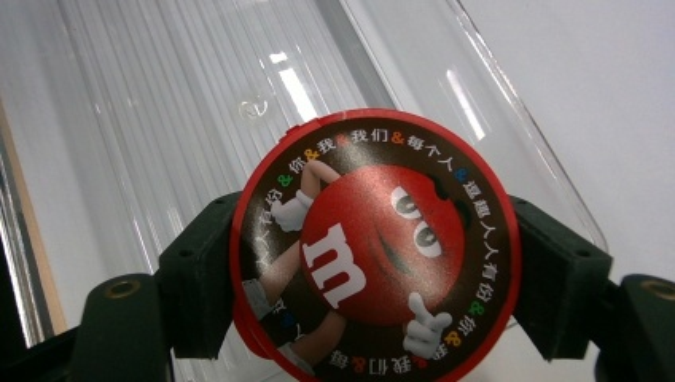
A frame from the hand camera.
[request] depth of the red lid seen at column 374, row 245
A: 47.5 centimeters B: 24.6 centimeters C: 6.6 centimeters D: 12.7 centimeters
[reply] C
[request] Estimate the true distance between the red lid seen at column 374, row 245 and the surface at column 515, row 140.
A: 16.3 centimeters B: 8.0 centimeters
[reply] A
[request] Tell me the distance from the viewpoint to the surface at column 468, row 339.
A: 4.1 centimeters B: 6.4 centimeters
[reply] B
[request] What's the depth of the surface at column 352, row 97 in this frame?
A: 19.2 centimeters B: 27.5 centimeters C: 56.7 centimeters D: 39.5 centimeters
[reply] A
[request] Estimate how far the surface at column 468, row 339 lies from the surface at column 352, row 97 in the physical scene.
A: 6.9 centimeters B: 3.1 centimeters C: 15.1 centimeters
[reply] C
